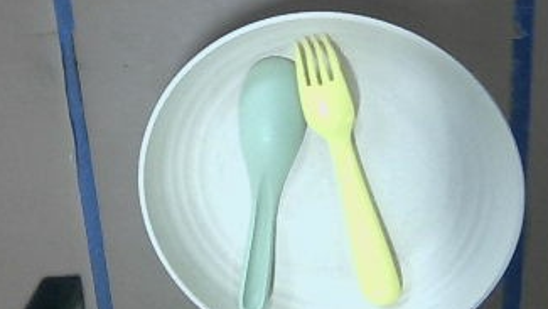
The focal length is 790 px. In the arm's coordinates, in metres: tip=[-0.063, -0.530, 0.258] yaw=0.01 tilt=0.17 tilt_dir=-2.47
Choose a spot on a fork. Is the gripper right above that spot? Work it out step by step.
Fork: at (326, 100)
Going straight down, the gripper lands at: (363, 26)
Error right in the picture ≈ -0.018 m
Error up in the picture ≈ -0.039 m
Picture right, in the arm's axes = (cos(yaw), sin(yaw)) = (cos(0.01), sin(0.01)) = (1.000, 0.010)
Picture up, in the arm's axes = (-sin(yaw), cos(yaw)) = (-0.010, 1.000)
Move = error right × picture right + error up × picture up = -0.018 × (1.000, 0.010) + (-0.039) × (-0.010, 1.000) = (-0.018, -0.039) m
Goal = tip + move = (-0.063, -0.530) + (-0.018, -0.039) = (-0.081, -0.569) m
Length of the move = √((-0.018)² + (-0.039)²) = 0.043 m
Lined up (within 0.02 m)? 0.043 ≥ 0.02, so no
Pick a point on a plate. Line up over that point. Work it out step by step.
Plate: at (435, 142)
Going straight down, the gripper lands at: (363, 26)
Error right in the picture ≈ 0.038 m
Error up in the picture ≈ -0.066 m
Picture right, in the arm's axes = (cos(yaw), sin(yaw)) = (cos(0.01), sin(0.01)) = (1.000, 0.010)
Picture up, in the arm's axes = (-sin(yaw), cos(yaw)) = (-0.010, 1.000)
Move = error right × picture right + error up × picture up = 0.038 × (1.000, 0.010) + (-0.066) × (-0.010, 1.000) = (0.039, -0.066) m
Goal = tip + move = (-0.063, -0.530) + (0.039, -0.066) = (-0.024, -0.596) m
Length of the move = √(0.039² + (-0.066)²) = 0.077 m
Already lined up (within 0.02 m)? 0.077 ≥ 0.02, so no
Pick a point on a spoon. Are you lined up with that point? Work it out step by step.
Spoon: at (270, 110)
Going straight down, the gripper lands at: (363, 26)
Error right in the picture ≈ -0.046 m
Error up in the picture ≈ -0.045 m
Picture right, in the arm's axes = (cos(yaw), sin(yaw)) = (cos(0.01), sin(0.01)) = (1.000, 0.010)
Picture up, in the arm's axes = (-sin(yaw), cos(yaw)) = (-0.010, 1.000)
Move = error right × picture right + error up × picture up = -0.046 × (1.000, 0.010) + (-0.045) × (-0.010, 1.000) = (-0.046, -0.045) m
Goal = tip + move = (-0.063, -0.530) + (-0.046, -0.045) = (-0.109, -0.575) m
Length of the move = √((-0.046)² + (-0.045)²) = 0.064 m
Lined up (within 0.02 m)? 0.064 ≥ 0.02, so no
